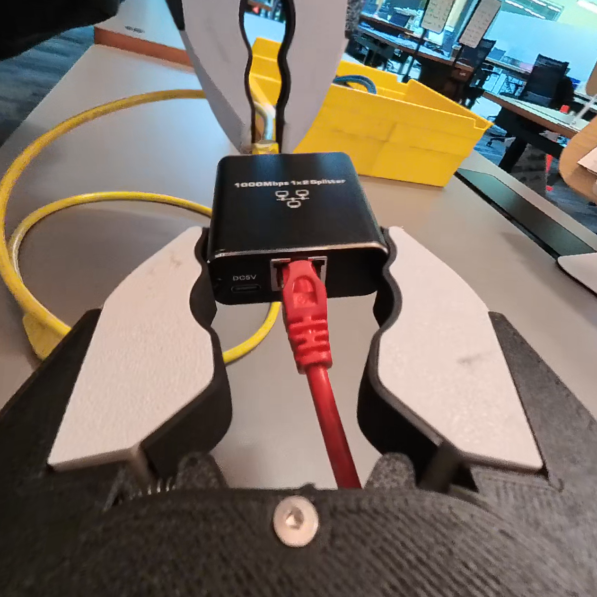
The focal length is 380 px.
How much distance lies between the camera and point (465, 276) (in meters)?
0.37

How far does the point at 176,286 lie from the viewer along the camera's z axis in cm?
9.7

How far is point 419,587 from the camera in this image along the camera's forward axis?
0.160ft

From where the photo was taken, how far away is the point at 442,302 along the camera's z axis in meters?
0.09

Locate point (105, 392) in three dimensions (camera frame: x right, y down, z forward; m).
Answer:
(-0.036, 0.017, 0.073)

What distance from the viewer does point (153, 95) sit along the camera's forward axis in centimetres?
23.2

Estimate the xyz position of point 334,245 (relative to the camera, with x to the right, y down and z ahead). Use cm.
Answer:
(1.0, -1.6, 10.6)

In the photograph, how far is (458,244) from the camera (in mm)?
414

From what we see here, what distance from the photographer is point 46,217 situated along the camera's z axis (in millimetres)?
257

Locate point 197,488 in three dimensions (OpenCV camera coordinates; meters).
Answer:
(-0.015, 0.027, 0.060)

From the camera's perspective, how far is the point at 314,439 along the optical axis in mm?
198

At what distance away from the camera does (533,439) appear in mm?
67
